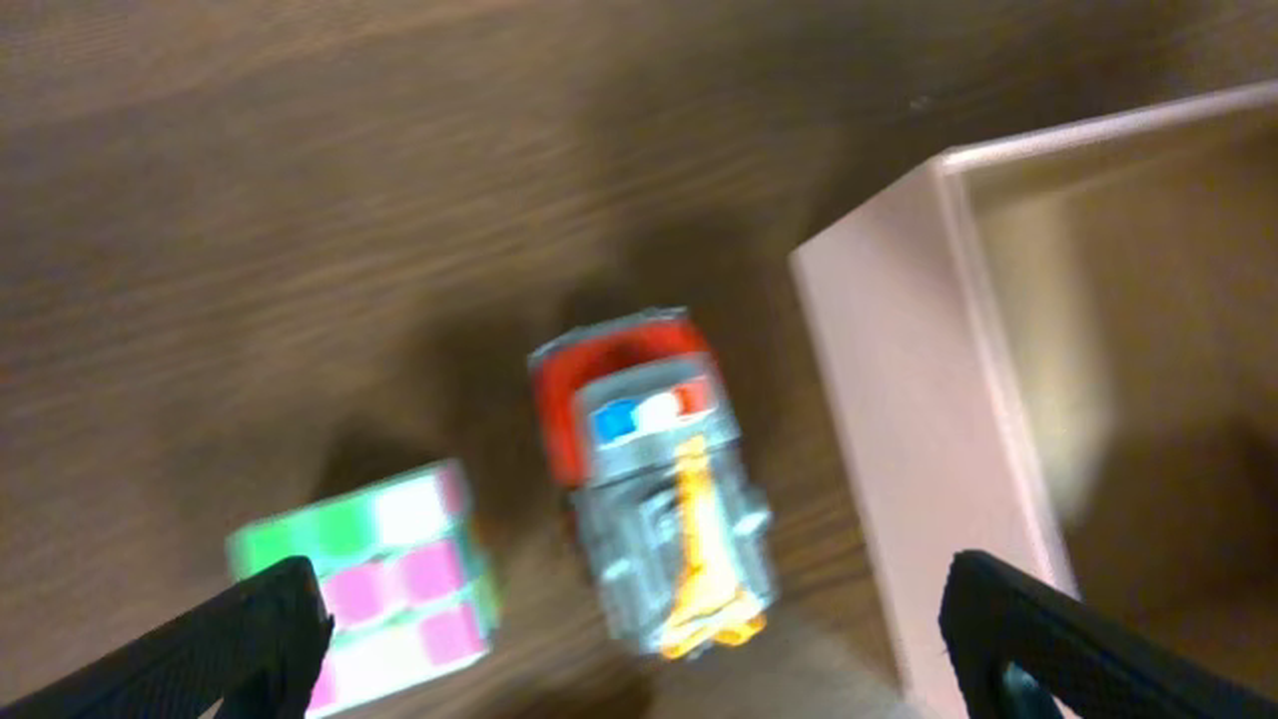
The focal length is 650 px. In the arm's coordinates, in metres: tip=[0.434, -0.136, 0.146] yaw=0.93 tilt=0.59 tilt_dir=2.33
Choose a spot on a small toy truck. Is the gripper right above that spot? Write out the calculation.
Small toy truck: at (671, 518)
Spot straight below the gripper: (599, 518)
Gap right in the picture: about 0.019 m
Gap up in the picture: about 0.001 m
Picture right, in the arm's axes = (cos(yaw), sin(yaw)) = (cos(0.93), sin(0.93)) = (0.598, 0.802)
Picture up, in the arm's axes = (-sin(yaw), cos(yaw)) = (-0.802, 0.598)
Move = gap right * picture right + gap up * picture up = 0.019 * (0.598, 0.802) + 0.001 * (-0.802, 0.598) = (0.011, 0.016) m
Target = tip + move = (0.434, -0.136) + (0.011, 0.016) = (0.445, -0.120) m
Length of the move = sqrt(0.011^2 + 0.016^2) = 0.019 m
Lined up (within 0.02 m)? 0.019 < 0.02, so yes
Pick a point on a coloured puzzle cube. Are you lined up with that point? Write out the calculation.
Coloured puzzle cube: at (384, 538)
Spot straight below the gripper: (599, 518)
Gap right in the picture: about -0.060 m
Gap up in the picture: about -0.006 m
Picture right, in the arm's axes = (cos(yaw), sin(yaw)) = (cos(0.93), sin(0.93)) = (0.598, 0.802)
Picture up, in the arm's axes = (-sin(yaw), cos(yaw)) = (-0.802, 0.598)
Move = gap right * picture right + gap up * picture up = -0.060 * (0.598, 0.802) + (-0.006) * (-0.802, 0.598) = (-0.031, -0.052) m
Target = tip + move = (0.434, -0.136) + (-0.031, -0.052) = (0.403, -0.188) m
Length of the move = sqrt((-0.031)^2 + (-0.052)^2) = 0.061 m
Lined up (within 0.02 m)? 0.061 >= 0.02, so no
